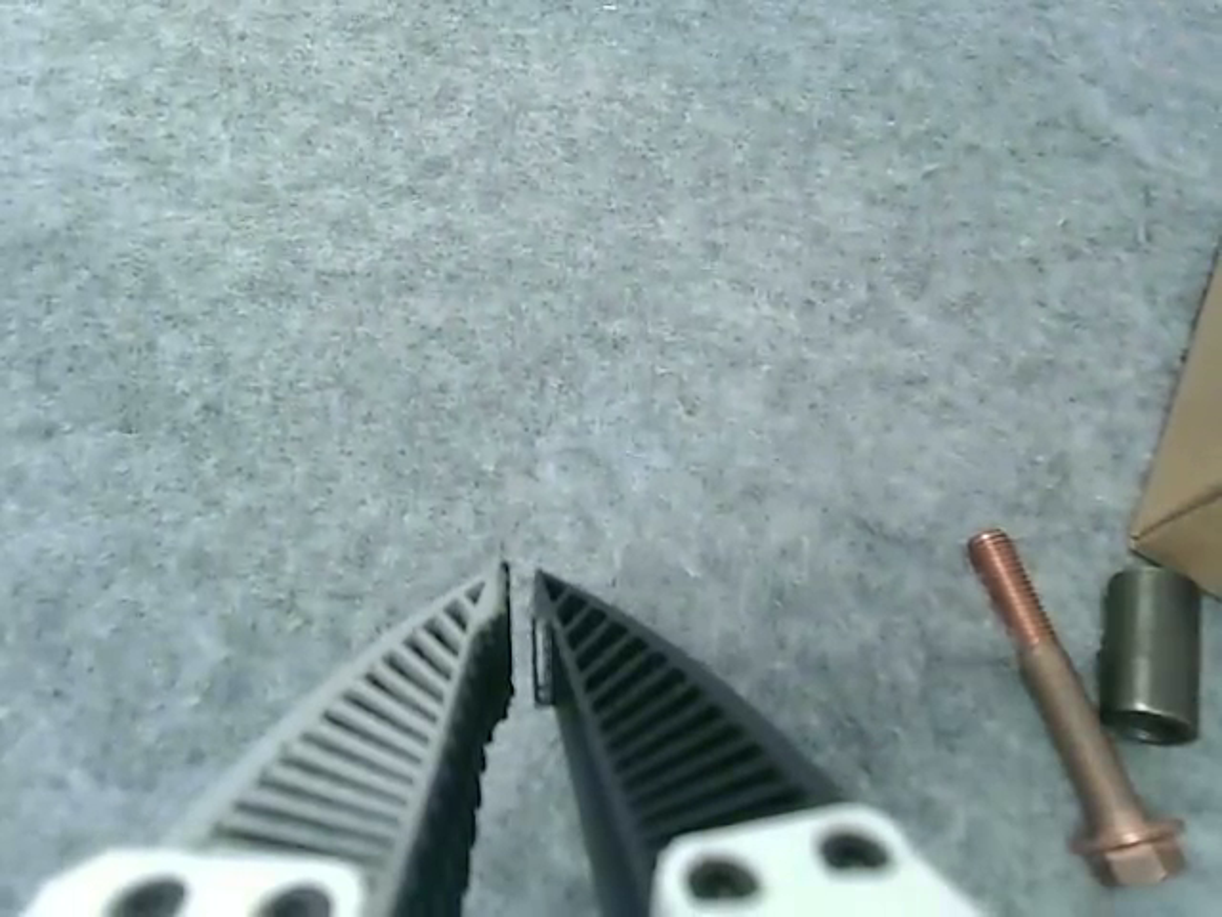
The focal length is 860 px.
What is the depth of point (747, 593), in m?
0.191
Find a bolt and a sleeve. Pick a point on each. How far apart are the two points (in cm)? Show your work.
Bolt: pixel (1060, 713), depth ≈ 17.4 cm
Sleeve: pixel (1150, 656), depth ≈ 17.5 cm
Offset in the image plane ≈ 2.2 cm
Depth offset = 17.5 - 17.4 = 0.1 cm
Distance = √(offset in the image plane² + depth offset²) = √(2.2² + 0.1²) = 2.2 cm
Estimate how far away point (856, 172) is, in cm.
24.2
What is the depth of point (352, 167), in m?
0.229
